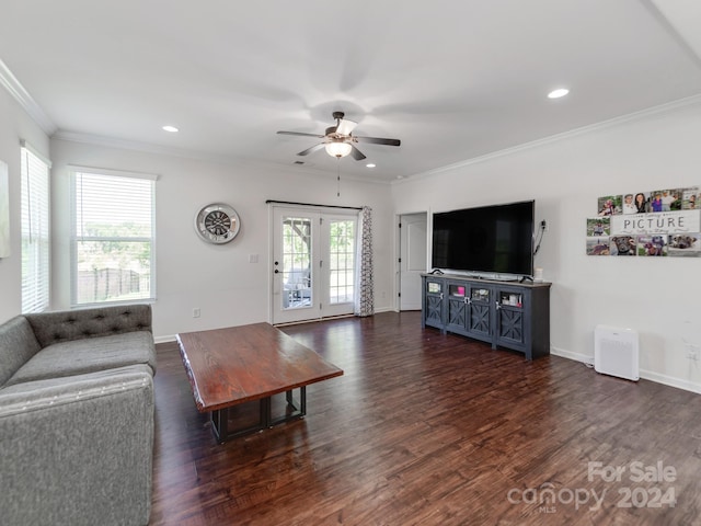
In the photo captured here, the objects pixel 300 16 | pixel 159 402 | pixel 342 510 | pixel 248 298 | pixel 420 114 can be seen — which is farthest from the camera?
pixel 248 298

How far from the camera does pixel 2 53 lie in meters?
2.32

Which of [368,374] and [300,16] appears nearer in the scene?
[300,16]

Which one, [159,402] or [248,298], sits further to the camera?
[248,298]

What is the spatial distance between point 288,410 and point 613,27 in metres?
3.42

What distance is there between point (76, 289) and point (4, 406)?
3512mm

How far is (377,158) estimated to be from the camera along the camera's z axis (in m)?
4.90

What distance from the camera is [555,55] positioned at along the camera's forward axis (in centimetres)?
230

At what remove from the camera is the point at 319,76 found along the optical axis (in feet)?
8.46

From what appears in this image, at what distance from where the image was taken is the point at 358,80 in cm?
264

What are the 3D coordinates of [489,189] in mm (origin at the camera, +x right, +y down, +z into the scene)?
(2007, -1071, 4773)

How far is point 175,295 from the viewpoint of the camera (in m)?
4.60

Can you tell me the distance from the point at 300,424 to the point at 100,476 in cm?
131

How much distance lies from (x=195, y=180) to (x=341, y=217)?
2.49 meters

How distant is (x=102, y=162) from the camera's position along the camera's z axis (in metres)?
4.14

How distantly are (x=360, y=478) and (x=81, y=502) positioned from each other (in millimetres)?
1302

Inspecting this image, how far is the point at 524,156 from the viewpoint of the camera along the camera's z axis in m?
4.32

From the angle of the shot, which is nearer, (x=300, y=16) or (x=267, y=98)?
(x=300, y=16)

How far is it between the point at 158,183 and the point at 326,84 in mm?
3013

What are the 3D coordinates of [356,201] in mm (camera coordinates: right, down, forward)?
(114, -1172, 6242)

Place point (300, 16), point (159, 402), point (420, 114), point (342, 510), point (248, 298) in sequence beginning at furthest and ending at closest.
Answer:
1. point (248, 298)
2. point (420, 114)
3. point (159, 402)
4. point (300, 16)
5. point (342, 510)

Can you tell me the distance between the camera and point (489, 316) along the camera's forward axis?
4328 millimetres

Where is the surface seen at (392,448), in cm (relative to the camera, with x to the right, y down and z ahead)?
(28, 121, 215)
